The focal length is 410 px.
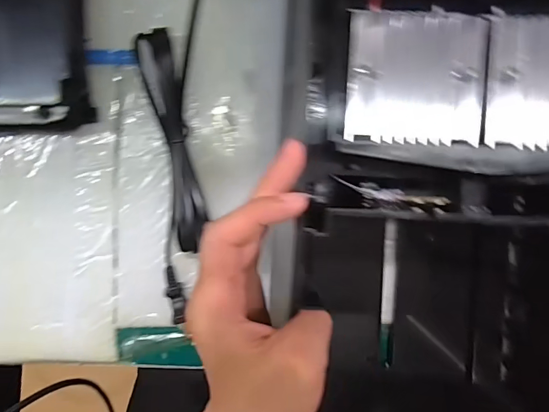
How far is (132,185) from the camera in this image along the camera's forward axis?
0.327m

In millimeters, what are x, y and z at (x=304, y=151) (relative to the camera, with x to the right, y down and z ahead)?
(12, -28, 204)

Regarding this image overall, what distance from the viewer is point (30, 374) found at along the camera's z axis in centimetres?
63.1

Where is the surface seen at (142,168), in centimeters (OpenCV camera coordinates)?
(-11.3, -3.2, 32.7)

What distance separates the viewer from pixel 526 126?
0.235m

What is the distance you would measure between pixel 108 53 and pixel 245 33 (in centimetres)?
11.2

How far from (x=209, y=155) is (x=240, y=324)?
16.5 cm

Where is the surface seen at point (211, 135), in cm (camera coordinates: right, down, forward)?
(-5.4, -5.8, 32.3)

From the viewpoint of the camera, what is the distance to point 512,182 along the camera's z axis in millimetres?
264

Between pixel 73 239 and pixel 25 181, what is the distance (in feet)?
0.213

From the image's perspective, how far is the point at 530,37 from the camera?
229mm

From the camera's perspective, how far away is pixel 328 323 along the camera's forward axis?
0.218 meters

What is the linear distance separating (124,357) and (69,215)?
0.131 m

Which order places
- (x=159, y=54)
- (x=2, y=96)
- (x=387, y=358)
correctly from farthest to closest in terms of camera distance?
(x=387, y=358) → (x=159, y=54) → (x=2, y=96)

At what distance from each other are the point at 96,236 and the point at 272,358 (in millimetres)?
205

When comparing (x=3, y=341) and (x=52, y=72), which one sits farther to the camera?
(x=3, y=341)

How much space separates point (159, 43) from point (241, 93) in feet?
0.255

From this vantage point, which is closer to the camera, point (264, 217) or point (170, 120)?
point (264, 217)

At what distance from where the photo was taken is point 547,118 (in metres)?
0.236

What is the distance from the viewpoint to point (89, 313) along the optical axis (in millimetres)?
335

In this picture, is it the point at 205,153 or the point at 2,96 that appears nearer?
the point at 2,96

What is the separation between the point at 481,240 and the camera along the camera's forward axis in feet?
1.186

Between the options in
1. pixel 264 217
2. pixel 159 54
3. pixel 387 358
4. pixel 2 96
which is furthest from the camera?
pixel 387 358
